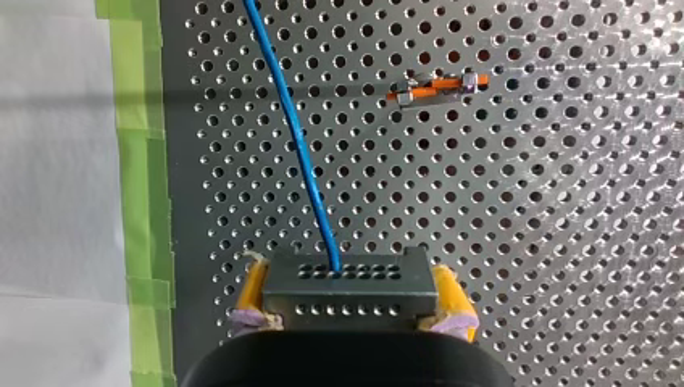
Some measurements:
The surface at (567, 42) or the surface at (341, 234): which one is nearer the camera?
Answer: surface at (567, 42)
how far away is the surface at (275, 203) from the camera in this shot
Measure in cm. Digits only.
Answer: 38.3
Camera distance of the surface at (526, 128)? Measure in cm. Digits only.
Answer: 34.7
